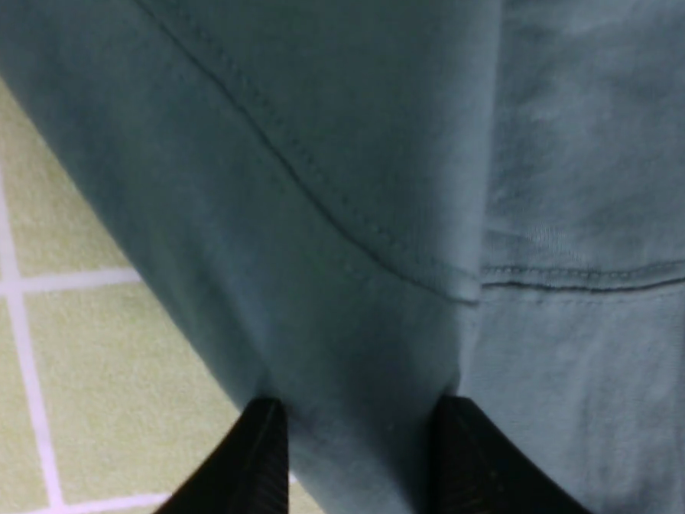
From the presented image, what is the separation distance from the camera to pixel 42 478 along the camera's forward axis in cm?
13.9

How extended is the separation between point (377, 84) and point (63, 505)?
105mm

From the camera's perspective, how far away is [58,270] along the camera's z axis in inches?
5.02

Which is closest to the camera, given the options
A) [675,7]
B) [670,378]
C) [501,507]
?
[501,507]

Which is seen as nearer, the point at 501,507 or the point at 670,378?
the point at 501,507

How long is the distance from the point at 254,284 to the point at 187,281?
0.012 metres

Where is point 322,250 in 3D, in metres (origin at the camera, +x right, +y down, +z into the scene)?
(-0.004, -0.001, 0.123)

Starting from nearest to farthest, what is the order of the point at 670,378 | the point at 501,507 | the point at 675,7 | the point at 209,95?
the point at 501,507 < the point at 209,95 < the point at 675,7 < the point at 670,378

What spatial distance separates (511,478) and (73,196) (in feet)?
0.288

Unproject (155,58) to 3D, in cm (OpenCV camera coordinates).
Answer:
(-3.0, -3.2, 11.4)

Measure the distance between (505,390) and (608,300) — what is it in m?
0.030

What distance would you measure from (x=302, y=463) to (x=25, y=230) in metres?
0.065

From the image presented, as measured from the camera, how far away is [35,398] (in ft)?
0.439

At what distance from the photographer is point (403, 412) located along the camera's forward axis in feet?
0.415

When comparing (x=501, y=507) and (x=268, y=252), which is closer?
(x=501, y=507)

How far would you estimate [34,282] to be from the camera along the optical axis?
12.7 centimetres

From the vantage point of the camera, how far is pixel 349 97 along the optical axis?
121 mm

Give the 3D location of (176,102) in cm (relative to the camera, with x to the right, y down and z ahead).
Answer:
(-2.7, -2.6, 11.6)

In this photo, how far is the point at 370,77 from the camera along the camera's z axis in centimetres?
12.1

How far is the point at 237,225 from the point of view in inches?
4.73

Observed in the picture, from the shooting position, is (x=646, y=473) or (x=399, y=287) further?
(x=646, y=473)

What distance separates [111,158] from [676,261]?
0.121m

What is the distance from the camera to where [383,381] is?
0.126 m
